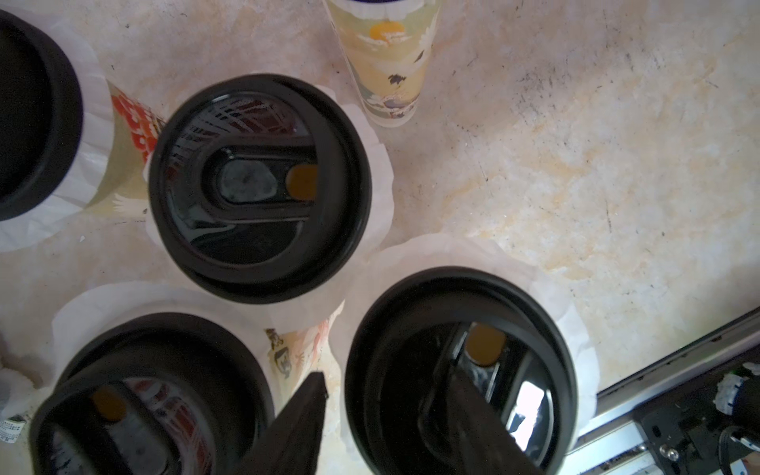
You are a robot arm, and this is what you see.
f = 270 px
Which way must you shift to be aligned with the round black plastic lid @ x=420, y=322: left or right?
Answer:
right
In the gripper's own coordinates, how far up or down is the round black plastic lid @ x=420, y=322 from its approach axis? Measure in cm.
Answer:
up: 2.2
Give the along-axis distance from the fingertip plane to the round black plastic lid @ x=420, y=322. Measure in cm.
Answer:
0.7
